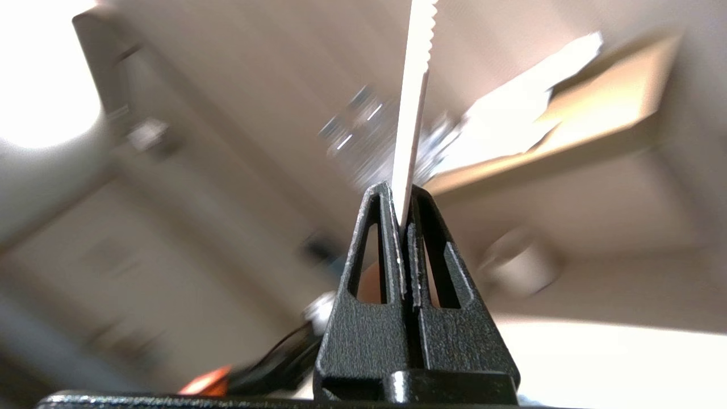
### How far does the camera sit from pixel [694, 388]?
Roughly 408mm from the viewpoint.

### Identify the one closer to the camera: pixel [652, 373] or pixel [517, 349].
It looks like pixel [652, 373] is nearer.

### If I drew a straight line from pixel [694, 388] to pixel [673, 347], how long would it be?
About 53mm apart.

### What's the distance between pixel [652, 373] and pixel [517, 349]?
196mm

